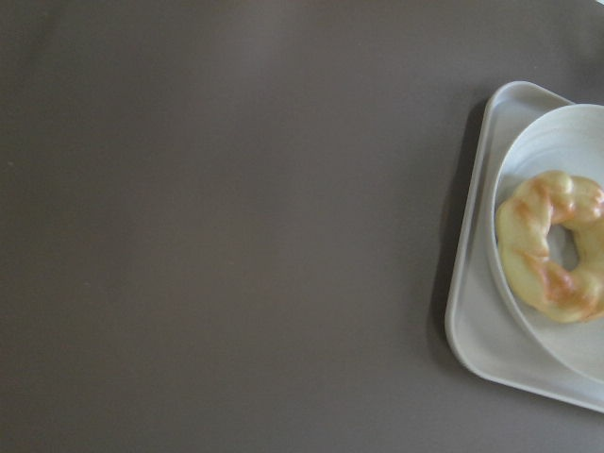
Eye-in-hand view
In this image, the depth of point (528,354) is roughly 11.8in.
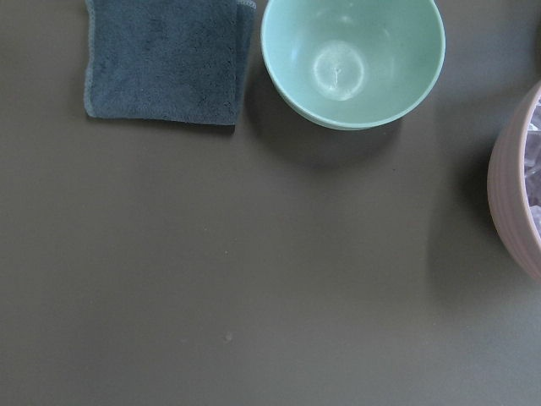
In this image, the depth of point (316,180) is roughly 12.9in.
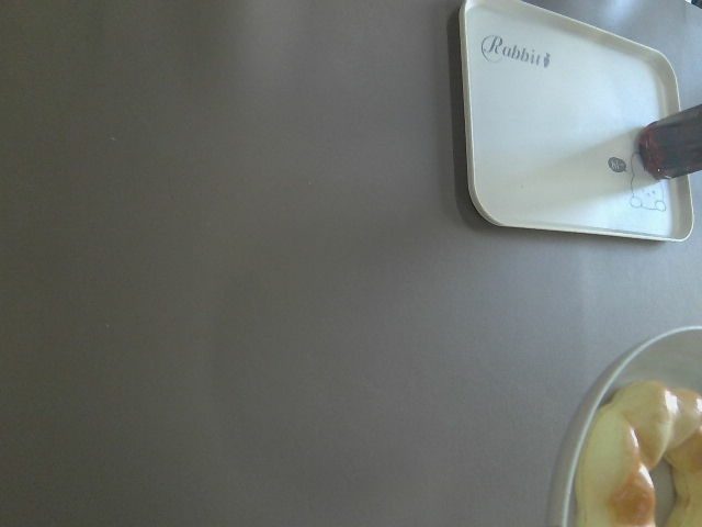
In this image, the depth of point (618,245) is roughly 18.9in.
